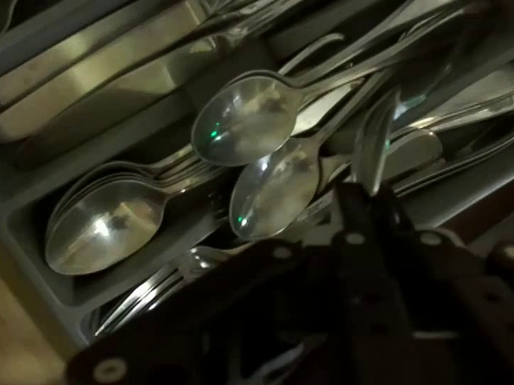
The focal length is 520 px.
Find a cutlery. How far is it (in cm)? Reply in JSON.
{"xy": [159, 76], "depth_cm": 27.4}
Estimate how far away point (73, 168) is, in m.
0.254
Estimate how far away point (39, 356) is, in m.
0.304
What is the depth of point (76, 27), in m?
0.257
